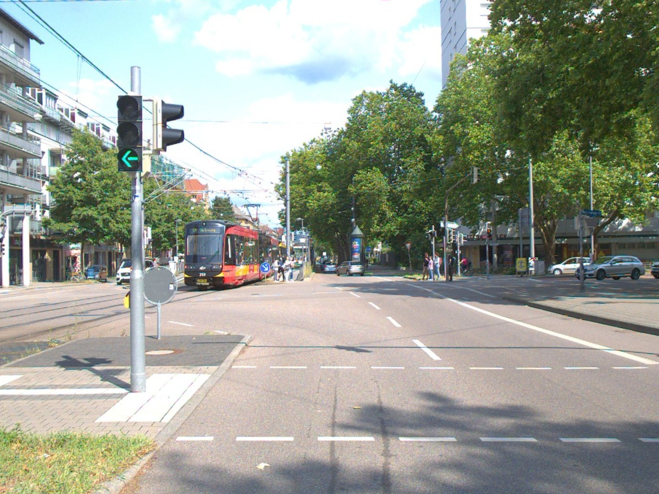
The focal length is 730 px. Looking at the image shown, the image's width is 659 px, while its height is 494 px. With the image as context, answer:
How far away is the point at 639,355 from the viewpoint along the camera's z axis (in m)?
11.4

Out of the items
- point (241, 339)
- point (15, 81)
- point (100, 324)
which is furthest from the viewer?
point (15, 81)

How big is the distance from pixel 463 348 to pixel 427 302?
13.4 m

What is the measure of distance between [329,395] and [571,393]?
2757 millimetres

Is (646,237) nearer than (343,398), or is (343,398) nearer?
(343,398)

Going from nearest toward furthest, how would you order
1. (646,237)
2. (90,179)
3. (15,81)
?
(15,81), (90,179), (646,237)

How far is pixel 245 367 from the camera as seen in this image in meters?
10.1

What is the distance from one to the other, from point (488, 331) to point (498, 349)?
3.41 meters

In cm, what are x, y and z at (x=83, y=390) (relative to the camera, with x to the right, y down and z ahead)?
(-281, 156, 828)

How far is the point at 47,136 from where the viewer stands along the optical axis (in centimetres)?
7260

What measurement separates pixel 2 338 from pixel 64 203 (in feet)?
180

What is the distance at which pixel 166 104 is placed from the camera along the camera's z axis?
326 inches

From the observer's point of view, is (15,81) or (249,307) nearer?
(249,307)

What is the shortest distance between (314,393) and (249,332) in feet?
23.6

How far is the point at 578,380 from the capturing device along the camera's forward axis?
9159 mm

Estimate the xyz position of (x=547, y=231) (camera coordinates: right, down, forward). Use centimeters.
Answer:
(2071, -137, 6896)

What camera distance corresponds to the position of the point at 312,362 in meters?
10.7

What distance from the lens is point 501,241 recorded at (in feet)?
256

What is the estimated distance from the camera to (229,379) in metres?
9.10

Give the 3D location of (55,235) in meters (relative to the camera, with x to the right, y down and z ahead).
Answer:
(-27.32, -1.05, 72.12)

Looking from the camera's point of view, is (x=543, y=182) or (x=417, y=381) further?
(x=543, y=182)

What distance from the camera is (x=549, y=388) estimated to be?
28.2 ft

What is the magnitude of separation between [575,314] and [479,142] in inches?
1664
